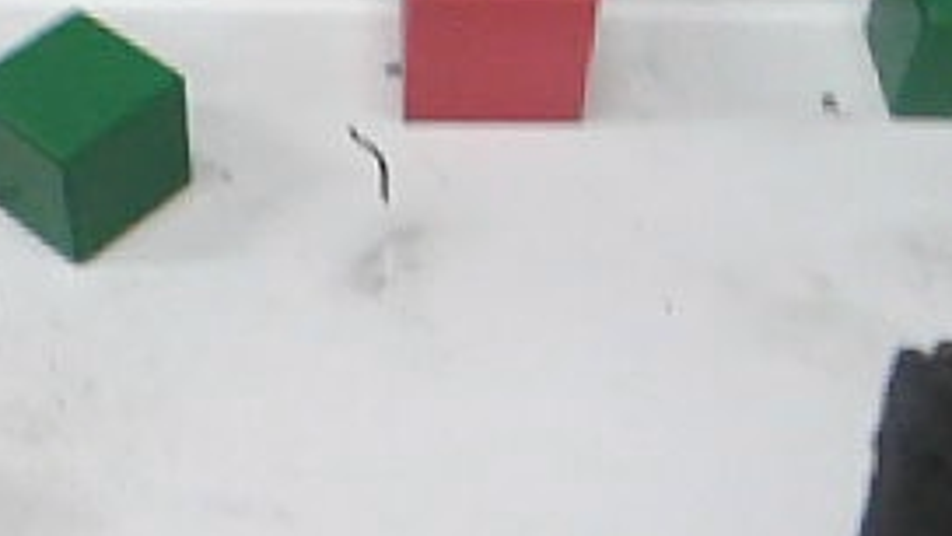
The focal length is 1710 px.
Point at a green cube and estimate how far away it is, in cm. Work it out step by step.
Pixel: (78, 134)
Edges: (16, 49), (142, 213)
Size in the image = sqrt((142 - 16)^2 + (213 - 49)^2) = 207 px
Physical size ≈ 6.2 cm
Depth = focal length * physical size / size in the image = 1710 * 6.2 / 207 = 51.2 cm
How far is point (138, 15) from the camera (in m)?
0.597
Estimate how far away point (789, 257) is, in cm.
52.5
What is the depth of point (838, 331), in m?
0.505
